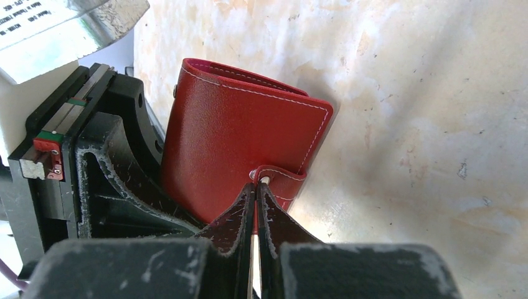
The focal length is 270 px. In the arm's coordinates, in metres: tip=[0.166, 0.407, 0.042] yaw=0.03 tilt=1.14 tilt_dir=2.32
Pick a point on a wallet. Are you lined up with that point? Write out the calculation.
Wallet: at (248, 123)
Spot straight below the gripper: (296, 181)
Offset right in the picture ≈ 0.009 m (measured in the arm's xy plane; from this camera angle, the point appears left of the landing spot)
Offset up in the picture ≈ 0.037 m
Picture right, in the arm's axes = (cos(yaw), sin(yaw)) = (cos(0.03), sin(0.03)) = (1.000, 0.030)
Picture up, in the arm's axes = (-sin(yaw), cos(yaw)) = (-0.030, 1.000)
Move = offset right × picture right + offset up × picture up = 0.009 × (1.000, 0.030) + 0.037 × (-0.030, 1.000) = (0.008, 0.037) m
Goal = tip + move = (0.166, 0.407) + (0.008, 0.037) = (0.174, 0.444) m
Length of the move = √(0.008² + 0.037²) = 0.038 m
Lined up (within 0.02 m)? 0.038 ≥ 0.02, so no
